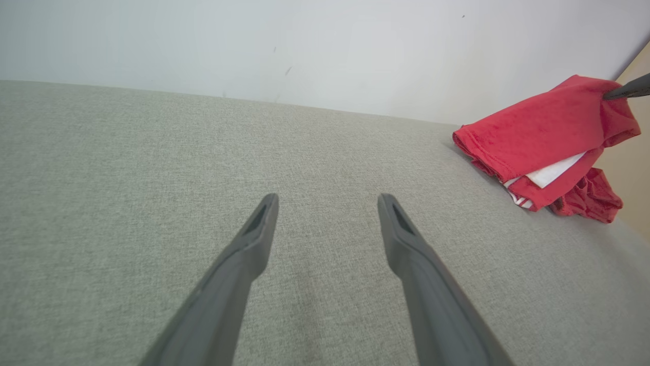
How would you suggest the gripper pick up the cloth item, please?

Pinch a loose fold and lift gently

From where this photo was taken, how far away is pixel (287, 314) (centimeters)?

13.8 cm

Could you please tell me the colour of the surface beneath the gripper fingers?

Greyish green

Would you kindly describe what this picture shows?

Two dark gripper fingers reach over a plain grey-green surface, with a piece of red and white fabric at the right touched by another dark tool, and a pale wall behind.

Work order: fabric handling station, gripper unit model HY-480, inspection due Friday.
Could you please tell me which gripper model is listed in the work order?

The gripper model listed is HY-480.

